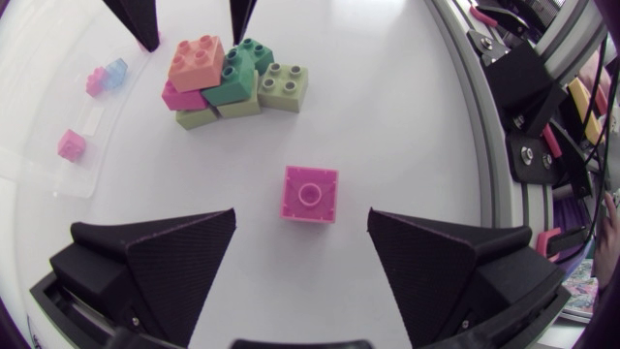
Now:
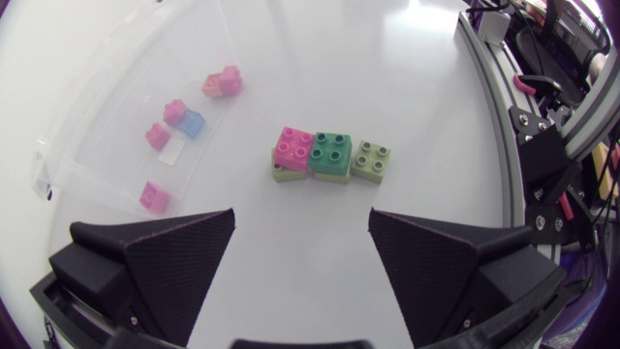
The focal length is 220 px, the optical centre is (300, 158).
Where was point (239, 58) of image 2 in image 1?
[163, 16]
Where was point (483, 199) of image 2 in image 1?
[448, 131]
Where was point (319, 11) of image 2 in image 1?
out of view
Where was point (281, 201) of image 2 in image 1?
[190, 151]
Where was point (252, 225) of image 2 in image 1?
[161, 185]
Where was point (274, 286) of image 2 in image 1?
hidden
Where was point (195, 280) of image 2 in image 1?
on the gripper
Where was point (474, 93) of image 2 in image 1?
[423, 23]
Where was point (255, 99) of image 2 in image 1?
[171, 49]
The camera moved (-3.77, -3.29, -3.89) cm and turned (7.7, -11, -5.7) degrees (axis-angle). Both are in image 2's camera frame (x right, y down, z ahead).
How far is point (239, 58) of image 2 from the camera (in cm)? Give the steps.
Match in image 1: (163, 16)
Lens distortion: too large to triangulate
Depth: about 35.1 cm
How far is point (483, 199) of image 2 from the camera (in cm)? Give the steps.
Match in image 1: (448, 131)
Lens distortion: too large to triangulate
Depth: about 17.0 cm
